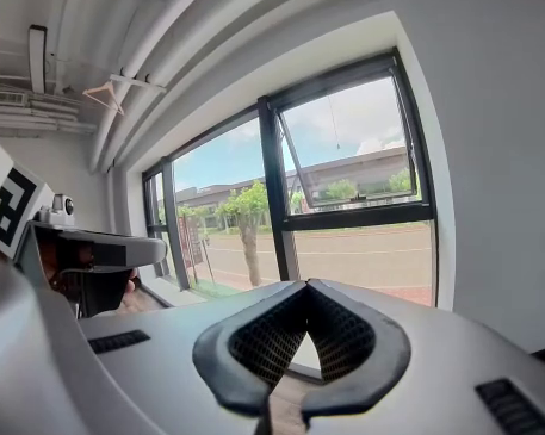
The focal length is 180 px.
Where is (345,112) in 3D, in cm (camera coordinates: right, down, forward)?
(44.1, -65.9, 94.8)

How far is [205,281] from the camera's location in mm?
2168

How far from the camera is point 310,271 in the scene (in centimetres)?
126.9

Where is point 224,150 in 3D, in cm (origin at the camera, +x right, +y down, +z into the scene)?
(-43.6, -57.8, 153.8)

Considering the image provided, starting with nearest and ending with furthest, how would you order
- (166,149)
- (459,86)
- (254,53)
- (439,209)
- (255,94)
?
(459,86) < (439,209) < (254,53) < (255,94) < (166,149)

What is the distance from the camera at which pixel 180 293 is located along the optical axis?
2217mm

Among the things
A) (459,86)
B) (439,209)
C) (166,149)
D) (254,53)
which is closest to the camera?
(459,86)

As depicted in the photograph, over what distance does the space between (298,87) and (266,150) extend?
461 millimetres

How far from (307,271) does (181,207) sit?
1.701 metres

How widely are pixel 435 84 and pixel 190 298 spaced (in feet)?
8.860

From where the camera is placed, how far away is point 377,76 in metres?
0.700

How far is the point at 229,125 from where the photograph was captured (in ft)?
4.594

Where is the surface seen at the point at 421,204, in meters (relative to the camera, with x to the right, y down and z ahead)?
(0.708, -0.044, 0.682)

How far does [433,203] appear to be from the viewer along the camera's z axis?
633 millimetres

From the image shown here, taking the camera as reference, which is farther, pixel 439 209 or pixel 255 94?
pixel 255 94

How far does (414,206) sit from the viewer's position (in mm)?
705

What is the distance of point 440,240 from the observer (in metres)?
0.602

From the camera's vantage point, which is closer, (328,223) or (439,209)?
(439,209)

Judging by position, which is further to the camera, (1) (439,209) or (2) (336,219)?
(2) (336,219)

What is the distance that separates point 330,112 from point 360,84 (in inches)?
10.46

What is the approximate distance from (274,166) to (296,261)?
2.219 feet

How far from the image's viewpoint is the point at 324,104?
99.6 centimetres

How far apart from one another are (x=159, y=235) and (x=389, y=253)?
2.993 m
